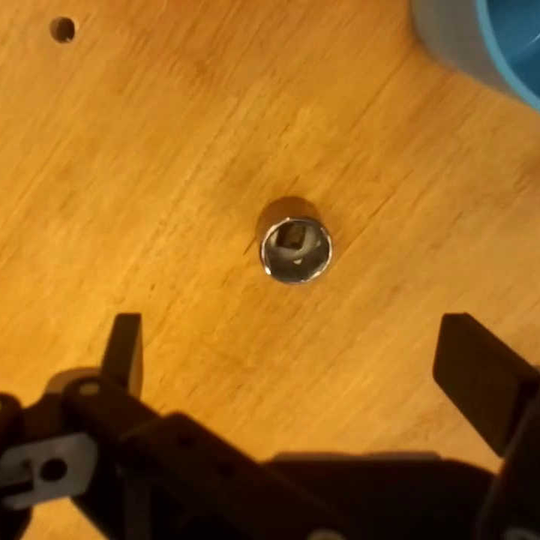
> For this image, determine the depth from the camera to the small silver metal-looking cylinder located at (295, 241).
217 mm
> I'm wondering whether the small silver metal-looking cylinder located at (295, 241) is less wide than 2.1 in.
yep
